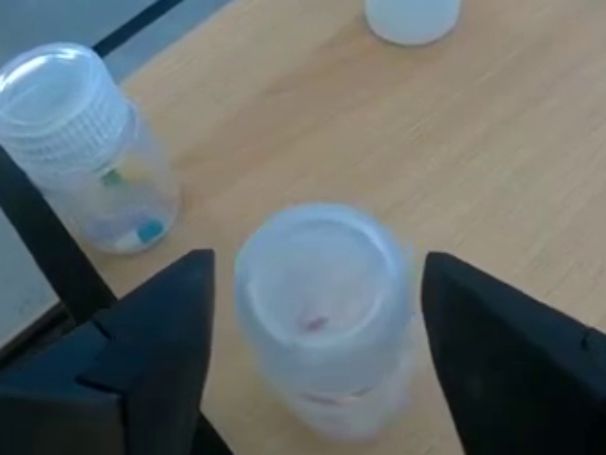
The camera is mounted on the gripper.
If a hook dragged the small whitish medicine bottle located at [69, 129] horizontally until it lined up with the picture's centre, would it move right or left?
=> Right
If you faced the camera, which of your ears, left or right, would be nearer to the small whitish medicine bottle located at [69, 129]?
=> Right
